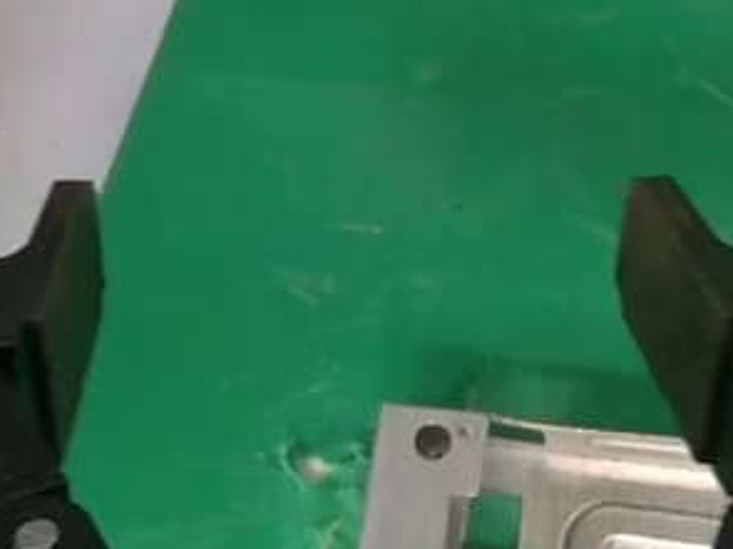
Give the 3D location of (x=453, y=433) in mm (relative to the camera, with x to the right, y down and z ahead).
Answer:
(18, 33, 236)

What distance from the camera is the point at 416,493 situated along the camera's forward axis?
23.0 cm

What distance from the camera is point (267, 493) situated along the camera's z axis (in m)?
0.27

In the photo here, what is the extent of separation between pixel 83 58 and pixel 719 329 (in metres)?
0.42

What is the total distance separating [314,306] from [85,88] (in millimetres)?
246

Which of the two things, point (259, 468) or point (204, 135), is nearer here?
point (259, 468)

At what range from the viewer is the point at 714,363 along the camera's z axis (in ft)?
0.43

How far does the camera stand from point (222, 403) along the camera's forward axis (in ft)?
0.91

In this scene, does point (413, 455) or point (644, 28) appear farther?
point (644, 28)

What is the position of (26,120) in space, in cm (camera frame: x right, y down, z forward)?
(-15.7, -7.0, 48.2)

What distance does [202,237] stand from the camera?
11.92 inches

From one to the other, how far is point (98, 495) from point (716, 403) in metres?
0.18

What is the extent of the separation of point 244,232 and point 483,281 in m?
0.07

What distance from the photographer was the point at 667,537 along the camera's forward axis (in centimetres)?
24.1

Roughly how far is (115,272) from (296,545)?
0.310ft

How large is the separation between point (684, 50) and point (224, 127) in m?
0.13

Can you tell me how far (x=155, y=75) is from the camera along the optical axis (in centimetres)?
33.4

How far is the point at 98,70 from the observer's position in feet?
1.60

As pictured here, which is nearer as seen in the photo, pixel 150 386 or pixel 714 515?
pixel 714 515

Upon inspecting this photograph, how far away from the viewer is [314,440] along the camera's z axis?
270 millimetres

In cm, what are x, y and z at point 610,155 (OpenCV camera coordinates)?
(6.4, -3.2, 29.1)
